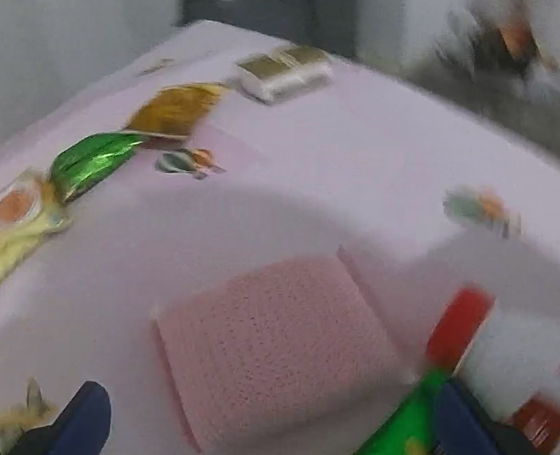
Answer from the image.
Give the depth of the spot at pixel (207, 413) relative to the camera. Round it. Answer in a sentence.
In camera coordinates, the spot at pixel (207, 413) has a depth of 17 cm.
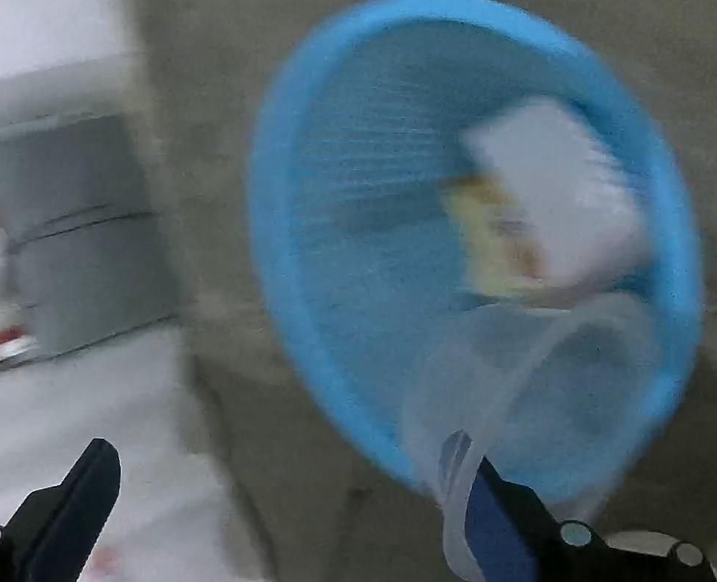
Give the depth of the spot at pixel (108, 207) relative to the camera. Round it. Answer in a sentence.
In camera coordinates, the spot at pixel (108, 207) has a depth of 95 cm.
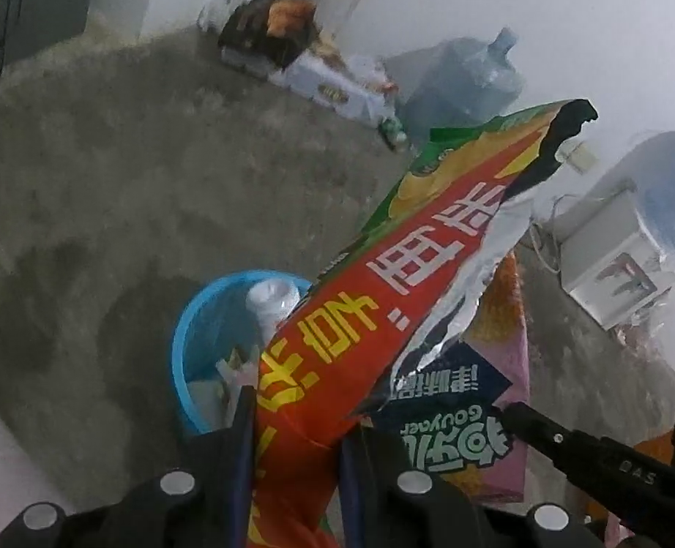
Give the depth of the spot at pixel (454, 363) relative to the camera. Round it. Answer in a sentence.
In camera coordinates, the spot at pixel (454, 363) has a depth of 30 cm.
